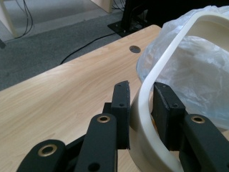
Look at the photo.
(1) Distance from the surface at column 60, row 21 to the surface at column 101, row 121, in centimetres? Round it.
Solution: approximately 199 centimetres
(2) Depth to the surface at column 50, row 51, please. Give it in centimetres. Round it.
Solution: approximately 149 centimetres
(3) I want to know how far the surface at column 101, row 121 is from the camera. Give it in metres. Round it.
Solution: approximately 0.07 metres
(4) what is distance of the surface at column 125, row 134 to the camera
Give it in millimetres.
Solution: approximately 78 millimetres
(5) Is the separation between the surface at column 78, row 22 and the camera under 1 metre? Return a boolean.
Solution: false
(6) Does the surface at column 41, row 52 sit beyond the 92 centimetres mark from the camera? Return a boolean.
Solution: true
